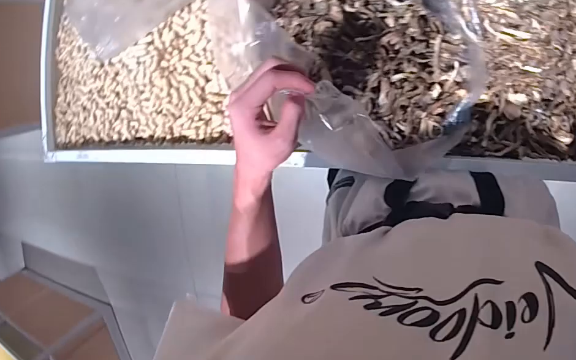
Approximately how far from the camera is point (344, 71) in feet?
1.623

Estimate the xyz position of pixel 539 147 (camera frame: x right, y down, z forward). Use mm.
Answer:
(407, -59, 515)

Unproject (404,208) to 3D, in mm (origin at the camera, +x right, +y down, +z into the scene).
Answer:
(135, 33, 422)

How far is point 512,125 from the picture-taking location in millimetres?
541

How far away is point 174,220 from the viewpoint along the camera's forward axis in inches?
87.95

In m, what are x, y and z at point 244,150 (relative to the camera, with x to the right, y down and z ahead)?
(-0.042, -0.028, 0.362)

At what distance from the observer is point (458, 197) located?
0.404 m

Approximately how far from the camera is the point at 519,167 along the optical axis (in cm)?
48.7

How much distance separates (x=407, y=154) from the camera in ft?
1.625

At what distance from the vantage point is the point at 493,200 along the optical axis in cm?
39.5

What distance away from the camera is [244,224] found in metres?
0.406

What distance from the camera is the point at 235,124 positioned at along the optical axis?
0.344 metres
